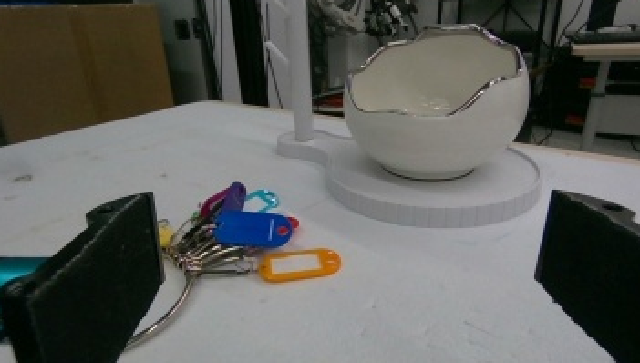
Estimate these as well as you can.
[request] Of point (46, 192) and point (73, 20), which is a longer way from the camera?
[reply] point (73, 20)
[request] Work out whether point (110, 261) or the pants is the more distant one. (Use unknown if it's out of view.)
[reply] unknown
[request] Estimate how far from the lens the tags at (252, 228) is. Give it in m. Number only. (Use unknown if it's out of view.)
[reply] 0.230
[request] Do you have the white peg post in sight? (Y/N)
[reply] Y.
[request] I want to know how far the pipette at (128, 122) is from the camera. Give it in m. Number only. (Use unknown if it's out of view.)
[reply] unknown
[request] Measure how far point (112, 101) and point (434, 10) are from each other. Give it in m. Number only.
[reply] 2.358
